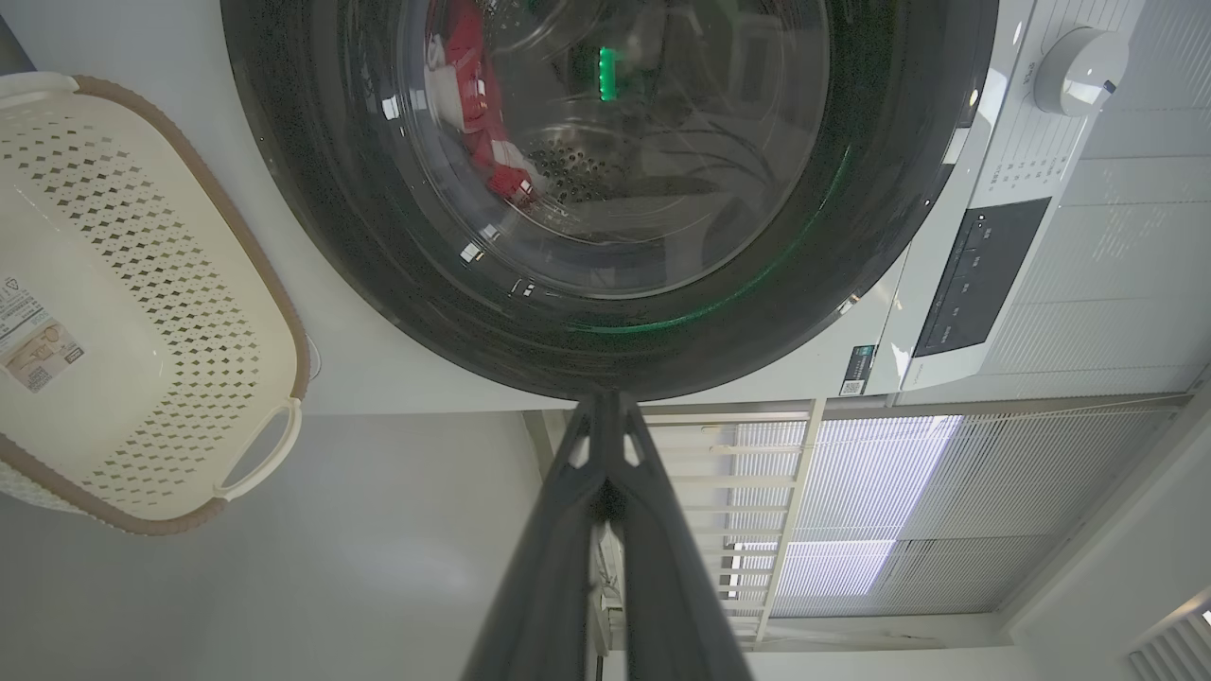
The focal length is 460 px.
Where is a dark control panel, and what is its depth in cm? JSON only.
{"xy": [985, 274], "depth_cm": 40.2}
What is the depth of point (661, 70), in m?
0.367
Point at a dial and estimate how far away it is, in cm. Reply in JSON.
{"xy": [1079, 71], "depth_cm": 29.3}
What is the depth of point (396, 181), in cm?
35.1
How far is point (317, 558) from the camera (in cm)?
61.7
